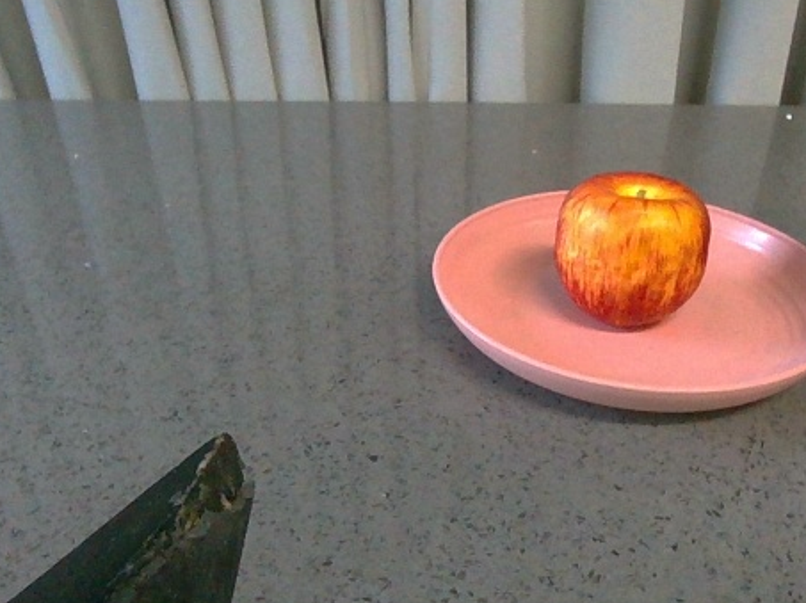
For the apple to end up at the plate at (767, 315), does it shift right or left?
right
From this view, does the apple appear narrower than 4 cm? Write 1 for yes and 0 for no.
0
